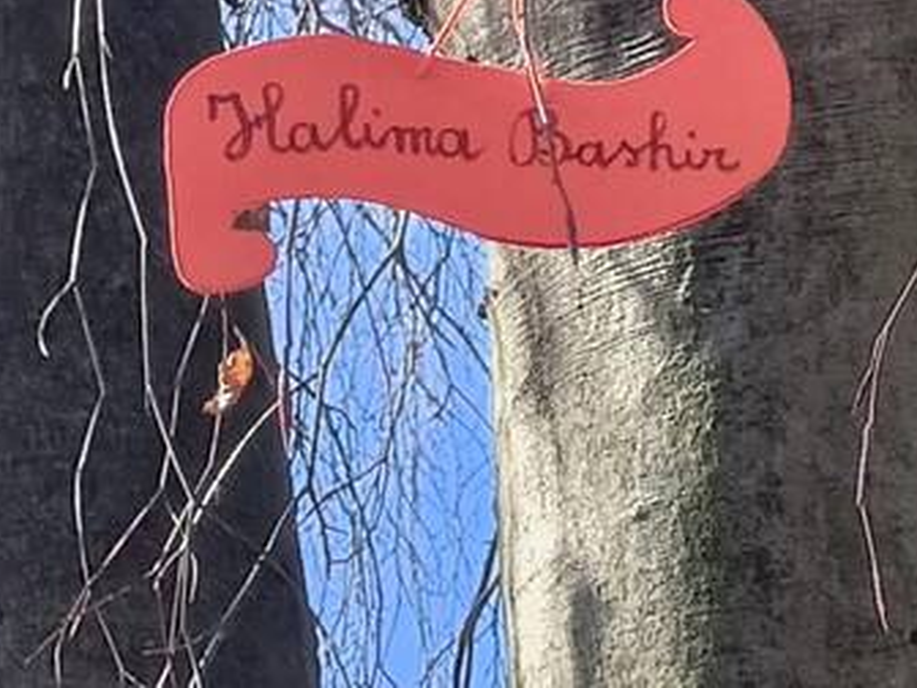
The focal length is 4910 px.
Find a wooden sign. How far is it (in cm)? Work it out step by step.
Location: (476, 140)
Edges: (170, 167), (787, 113)
Apparent size = √((787 - 170)² + (167 - 113)²) = 619 px
True size ≈ 24.0 cm
Distance from the camera = focal length × true size / apparent size = 4910 × 24.0 / 619 = 190.4 cm
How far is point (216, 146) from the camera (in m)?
1.905
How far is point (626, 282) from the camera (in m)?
1.958
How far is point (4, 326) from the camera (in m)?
2.546
